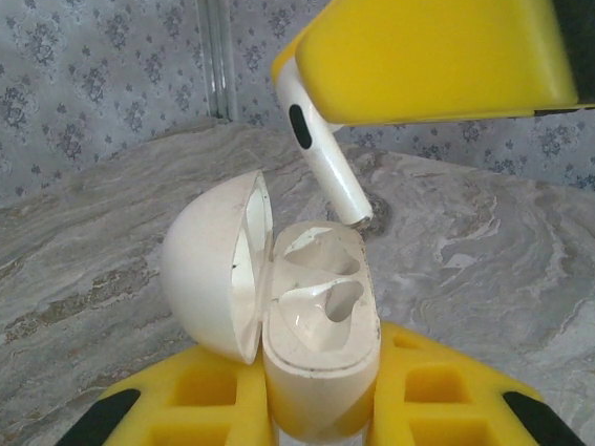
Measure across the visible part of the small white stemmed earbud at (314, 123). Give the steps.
Physical size: about 3.2 cm
Endpoints: (287, 60), (358, 223)
Size in the image = sqrt((358 - 287)^2 + (223 - 60)^2) = 178 px
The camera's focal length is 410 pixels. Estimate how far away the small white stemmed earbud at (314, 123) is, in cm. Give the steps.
Depth = focal length * physical size / size in the image = 410 * 3.2 / 178 = 7.4 cm
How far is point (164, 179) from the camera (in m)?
0.55
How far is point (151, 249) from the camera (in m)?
0.41
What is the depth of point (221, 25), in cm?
75.2
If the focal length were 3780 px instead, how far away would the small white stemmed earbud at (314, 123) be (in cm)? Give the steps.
Depth = focal length * physical size / size in the image = 3780 * 3.2 / 178 = 68.0 cm
